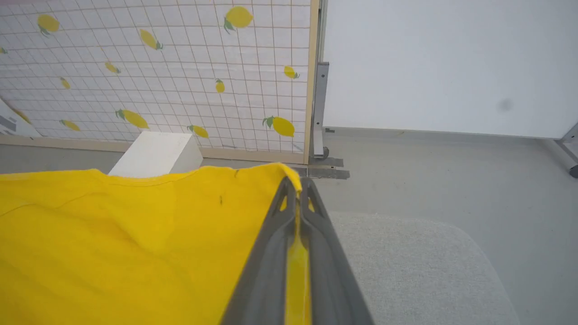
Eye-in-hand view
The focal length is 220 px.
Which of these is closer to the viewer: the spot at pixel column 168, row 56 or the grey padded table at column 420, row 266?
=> In the comparison between the spot at pixel column 168, row 56 and the grey padded table at column 420, row 266, the closer to the camera is the grey padded table at column 420, row 266.
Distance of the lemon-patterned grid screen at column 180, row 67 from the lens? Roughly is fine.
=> Relative to the camera, the lemon-patterned grid screen at column 180, row 67 sits at a depth of 70 centimetres.
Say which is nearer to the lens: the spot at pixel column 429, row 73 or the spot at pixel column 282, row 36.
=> In this photo, of the spot at pixel column 429, row 73 and the spot at pixel column 282, row 36, the one closer to the camera is the spot at pixel column 282, row 36.
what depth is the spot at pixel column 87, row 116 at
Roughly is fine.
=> The distance from the camera to the spot at pixel column 87, row 116 comes out to 88 centimetres.
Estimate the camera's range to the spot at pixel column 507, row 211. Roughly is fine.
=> The depth of the spot at pixel column 507, row 211 is 77 centimetres.
